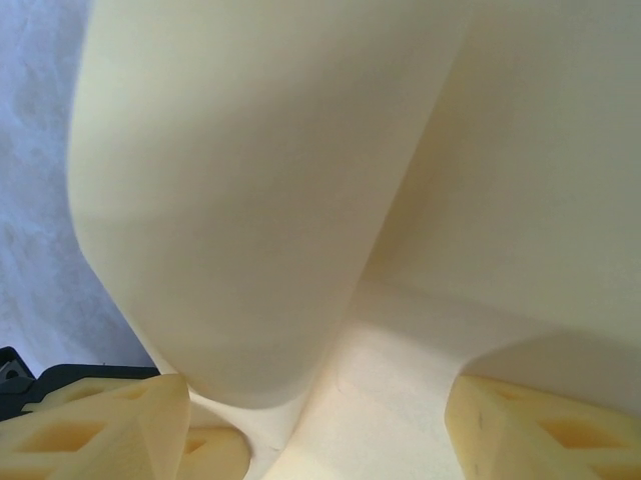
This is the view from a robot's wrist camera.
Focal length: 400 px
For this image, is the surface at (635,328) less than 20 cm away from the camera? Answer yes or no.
Yes.
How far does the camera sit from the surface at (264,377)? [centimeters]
11.9 cm.
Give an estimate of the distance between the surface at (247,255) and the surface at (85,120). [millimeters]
97 mm.
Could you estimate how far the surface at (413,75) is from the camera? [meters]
0.080 m.
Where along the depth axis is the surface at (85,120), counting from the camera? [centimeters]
15.5 cm.
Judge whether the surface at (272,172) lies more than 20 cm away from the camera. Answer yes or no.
No.
